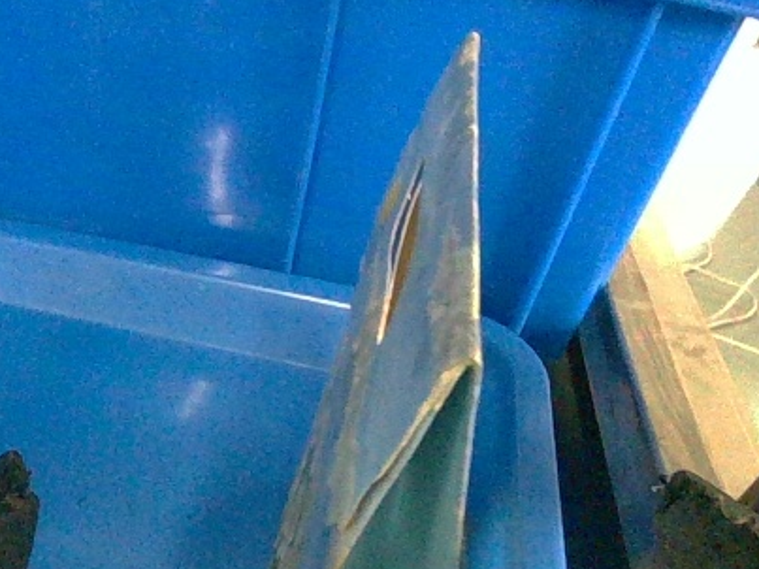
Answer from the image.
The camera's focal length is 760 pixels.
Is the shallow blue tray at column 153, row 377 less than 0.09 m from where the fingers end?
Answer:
no
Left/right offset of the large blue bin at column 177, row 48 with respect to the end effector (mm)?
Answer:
left by 49 mm
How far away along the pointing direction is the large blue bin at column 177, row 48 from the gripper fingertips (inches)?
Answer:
7.7 in
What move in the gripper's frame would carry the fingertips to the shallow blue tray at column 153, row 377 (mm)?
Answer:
left by 64 mm / down by 107 mm / forward by 168 mm
